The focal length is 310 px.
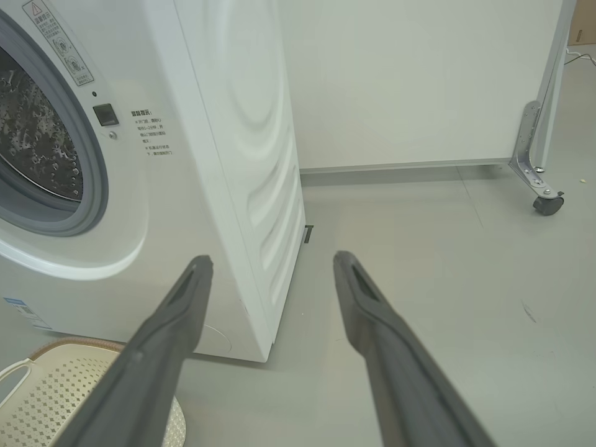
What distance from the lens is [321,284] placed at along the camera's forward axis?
28.26 inches

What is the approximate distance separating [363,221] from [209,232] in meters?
0.607

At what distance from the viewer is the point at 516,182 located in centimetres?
95.0

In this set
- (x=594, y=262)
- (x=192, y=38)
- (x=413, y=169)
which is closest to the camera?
(x=192, y=38)

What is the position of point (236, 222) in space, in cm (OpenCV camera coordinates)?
(-8.3, -0.1, 41.0)

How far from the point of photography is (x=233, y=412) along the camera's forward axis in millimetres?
506

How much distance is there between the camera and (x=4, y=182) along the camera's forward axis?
0.464 metres

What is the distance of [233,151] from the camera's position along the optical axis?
15.32 inches

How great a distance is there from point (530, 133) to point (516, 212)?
0.780ft

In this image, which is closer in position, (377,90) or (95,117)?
(95,117)

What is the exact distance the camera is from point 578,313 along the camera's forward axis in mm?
585

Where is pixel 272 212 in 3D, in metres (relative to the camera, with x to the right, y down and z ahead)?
(-0.045, -0.021, 0.561)

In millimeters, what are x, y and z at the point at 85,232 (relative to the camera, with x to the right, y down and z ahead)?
(-324, 14, 442)

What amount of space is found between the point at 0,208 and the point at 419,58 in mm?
951

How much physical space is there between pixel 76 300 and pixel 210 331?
0.270 m

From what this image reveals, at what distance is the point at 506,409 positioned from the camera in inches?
18.64

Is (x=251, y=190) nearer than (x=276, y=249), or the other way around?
(x=251, y=190)

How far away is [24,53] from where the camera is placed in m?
0.277

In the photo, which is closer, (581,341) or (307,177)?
(581,341)

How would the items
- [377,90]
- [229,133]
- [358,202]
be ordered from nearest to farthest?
[229,133]
[377,90]
[358,202]

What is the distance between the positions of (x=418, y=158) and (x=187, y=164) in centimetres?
81.9

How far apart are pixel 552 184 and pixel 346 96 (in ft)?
2.138

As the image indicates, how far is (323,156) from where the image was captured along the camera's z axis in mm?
979
